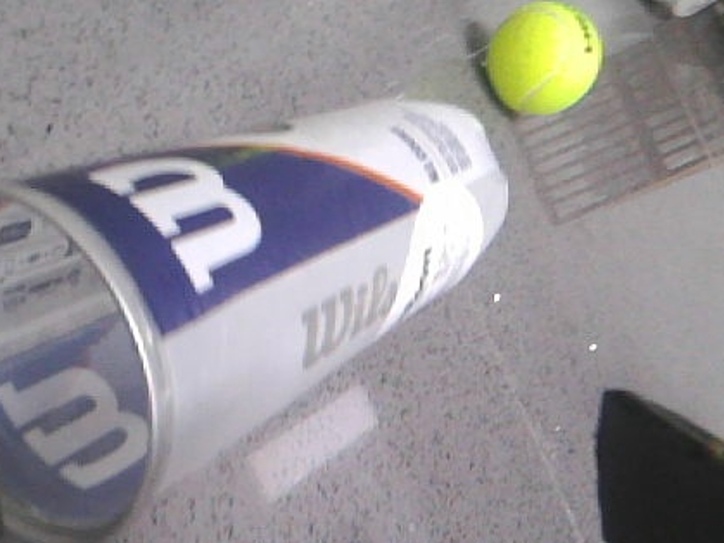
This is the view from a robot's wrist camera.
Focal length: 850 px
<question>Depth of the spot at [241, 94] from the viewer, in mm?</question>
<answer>about 328mm</answer>
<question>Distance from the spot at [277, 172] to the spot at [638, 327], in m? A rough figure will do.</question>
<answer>about 0.44m</answer>
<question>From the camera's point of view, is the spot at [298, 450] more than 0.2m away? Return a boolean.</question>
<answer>true</answer>
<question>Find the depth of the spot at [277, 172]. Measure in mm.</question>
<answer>about 207mm</answer>
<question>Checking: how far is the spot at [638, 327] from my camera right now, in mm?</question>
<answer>about 591mm</answer>
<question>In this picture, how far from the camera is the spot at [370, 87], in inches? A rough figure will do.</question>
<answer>about 16in</answer>
